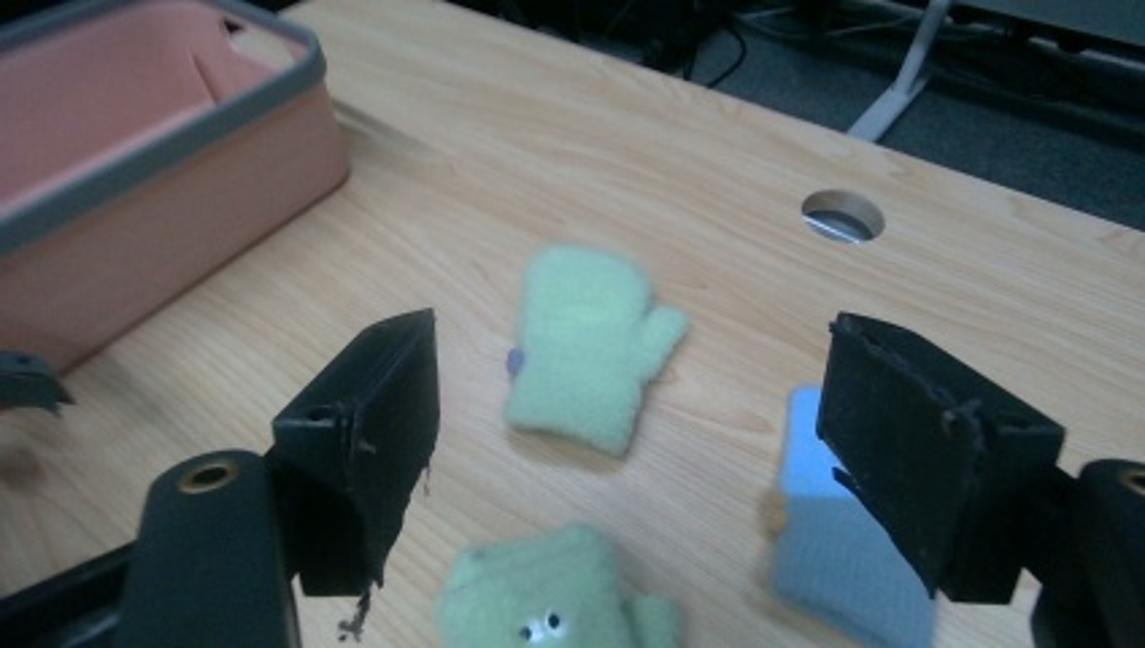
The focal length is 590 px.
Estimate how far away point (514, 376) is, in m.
0.288
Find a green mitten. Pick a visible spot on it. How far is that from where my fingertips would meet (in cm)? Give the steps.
Where the fingertips would meet: pixel (618, 357), depth ≈ 11.2 cm
Green mitten: pixel (598, 336), depth ≈ 28.7 cm
Forward = object depth - fingertip depth = 28.7 - 11.2 = 17.5 cm
Right of the fingertips ≈ 0.4 cm
Down from the fingertips ≈ 0.0 cm
Distance = √(forward² + right² + down²) = √(17.5² + 0.4² + 0.0²) = 17.5 cm
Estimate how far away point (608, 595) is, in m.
0.207
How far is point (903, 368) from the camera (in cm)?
7.7
